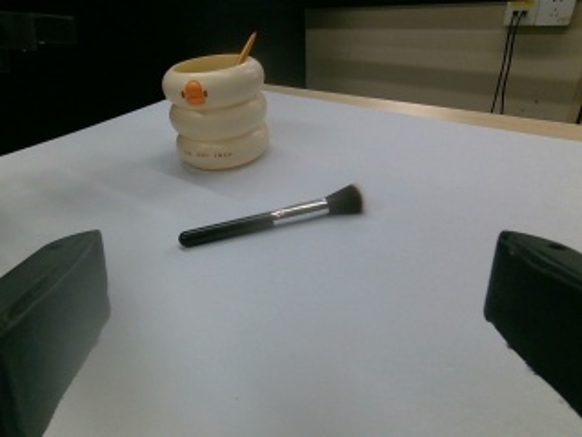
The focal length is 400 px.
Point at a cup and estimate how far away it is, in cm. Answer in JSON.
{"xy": [213, 86], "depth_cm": 36.0}
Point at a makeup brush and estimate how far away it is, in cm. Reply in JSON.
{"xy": [341, 204], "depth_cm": 31.4}
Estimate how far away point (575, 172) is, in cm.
33.0
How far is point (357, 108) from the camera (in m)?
0.525
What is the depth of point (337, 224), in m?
0.306
